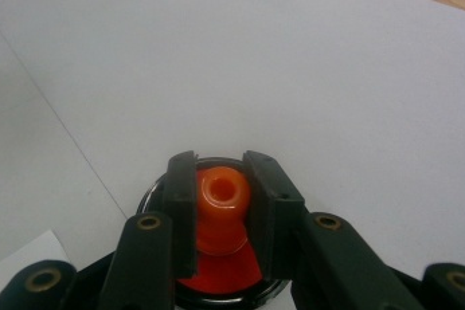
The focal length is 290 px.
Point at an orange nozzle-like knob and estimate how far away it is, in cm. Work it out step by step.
Location: (223, 187)
Endpoints: (222, 254), (224, 167)
Apparent size = √((224 - 222)² + (254 - 167)²) = 87 px
Actual size ≈ 2.8 cm
Depth = focal length × actual size / apparent size = 290 × 2.8 / 87 = 9.3 cm
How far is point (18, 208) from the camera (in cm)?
14.2
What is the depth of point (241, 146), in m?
0.156
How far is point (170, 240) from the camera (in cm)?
6.5
